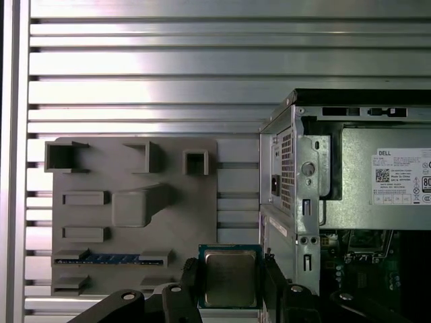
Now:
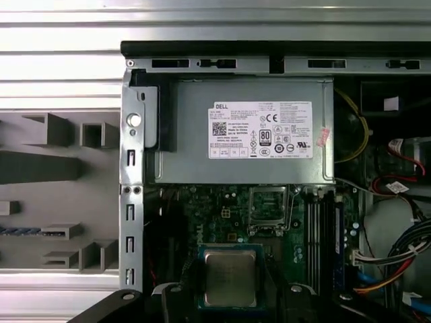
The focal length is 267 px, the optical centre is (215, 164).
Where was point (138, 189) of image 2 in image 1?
[315, 239]
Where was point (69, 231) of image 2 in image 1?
[167, 260]
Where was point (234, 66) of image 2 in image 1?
[404, 115]
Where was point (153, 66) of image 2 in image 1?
[323, 114]
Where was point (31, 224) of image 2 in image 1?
[122, 250]
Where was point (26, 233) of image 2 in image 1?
[122, 261]
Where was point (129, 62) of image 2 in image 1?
[300, 109]
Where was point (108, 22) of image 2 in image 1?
[196, 46]
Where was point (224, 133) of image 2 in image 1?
[387, 180]
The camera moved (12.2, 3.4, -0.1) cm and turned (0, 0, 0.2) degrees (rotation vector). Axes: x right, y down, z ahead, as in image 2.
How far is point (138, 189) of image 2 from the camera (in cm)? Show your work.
Match in image 1: (315, 239)
Lens distortion: small
With the camera's turn undone = (315, 239) rotated by (0, 0, -0.2) degrees = (315, 239)
Shift in x = 315 − 138 = 177 px
Pixels from centre = 315 − 215 = 100 px
Depth = (focal length × move right − pixels from centre × move ahead) ÷ shift = (267 × 12.2 − 100 × (-0.1)) ÷ 177 = (3257.4 − (-10)) ÷ 177 = 3267.4 ÷ 177 = 18.5 cm
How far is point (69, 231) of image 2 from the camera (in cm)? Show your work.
Match in image 1: (167, 260)
Lens distortion: small
With the camera's turn undone = (167, 260) rotated by (0, 0, -0.2) degrees = (167, 260)
Shift in x = 167 − 69 = 98 px
Pixels from centre = 167 − 215 = -48 px
Depth = (focal length × move right − pixels from centre × move ahead) ÷ shift = (267 × 12.2 − (-48) × (-0.1)) ÷ 98 = (3257.4 − 4.8) ÷ 98 = 3252.6 ÷ 98 = 33.2 cm
